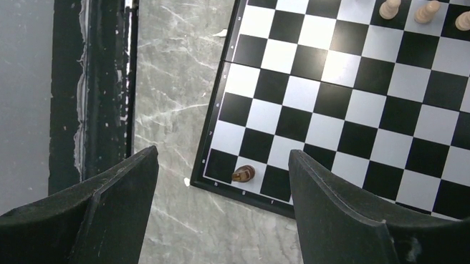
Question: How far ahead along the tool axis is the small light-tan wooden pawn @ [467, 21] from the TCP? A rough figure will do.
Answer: Approximately 16 cm

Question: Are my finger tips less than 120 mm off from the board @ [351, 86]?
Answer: Nope

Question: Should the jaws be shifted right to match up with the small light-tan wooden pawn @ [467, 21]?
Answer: Yep

